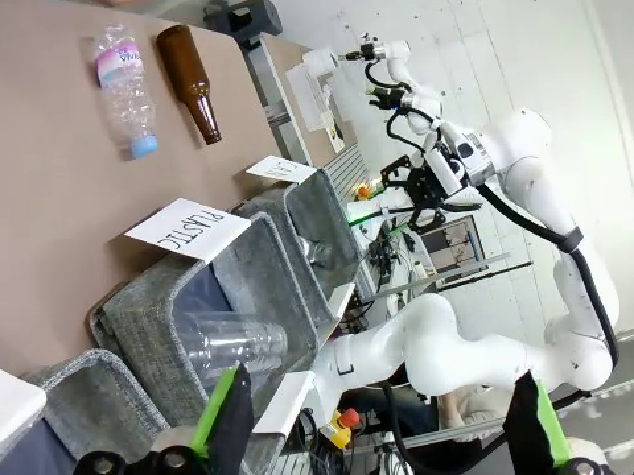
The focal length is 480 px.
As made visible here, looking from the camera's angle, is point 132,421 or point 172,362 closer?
point 132,421

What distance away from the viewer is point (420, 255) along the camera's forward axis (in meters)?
3.147

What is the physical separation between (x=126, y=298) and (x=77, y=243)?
0.077 m

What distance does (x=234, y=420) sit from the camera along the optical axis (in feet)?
0.413

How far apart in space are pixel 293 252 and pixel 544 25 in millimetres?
2638

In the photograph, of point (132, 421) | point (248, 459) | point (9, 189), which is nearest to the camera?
point (132, 421)

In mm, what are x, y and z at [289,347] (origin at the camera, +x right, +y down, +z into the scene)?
(-40, 158, 676)

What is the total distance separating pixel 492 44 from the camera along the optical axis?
260.6cm

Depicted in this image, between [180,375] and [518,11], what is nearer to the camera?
[180,375]

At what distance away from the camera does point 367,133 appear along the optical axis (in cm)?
287.8

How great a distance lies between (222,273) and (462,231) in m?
2.733

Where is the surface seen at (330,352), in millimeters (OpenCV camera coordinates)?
(27, 237, 963)

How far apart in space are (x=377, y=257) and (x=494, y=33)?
60.64 inches

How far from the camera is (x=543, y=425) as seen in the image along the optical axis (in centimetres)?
10.5

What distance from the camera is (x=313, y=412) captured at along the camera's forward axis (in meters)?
0.974

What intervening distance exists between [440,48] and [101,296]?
270.8 centimetres

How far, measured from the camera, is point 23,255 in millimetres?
367

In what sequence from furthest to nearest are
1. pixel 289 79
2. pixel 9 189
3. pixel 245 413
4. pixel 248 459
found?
pixel 289 79 > pixel 248 459 > pixel 9 189 > pixel 245 413

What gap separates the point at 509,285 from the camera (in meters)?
3.333

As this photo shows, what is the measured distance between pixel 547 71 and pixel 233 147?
250.3 cm

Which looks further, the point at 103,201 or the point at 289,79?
the point at 289,79

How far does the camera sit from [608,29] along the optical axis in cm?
239.5

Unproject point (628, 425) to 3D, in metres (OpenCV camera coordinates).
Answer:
(2.135, 1.277, 2.623)
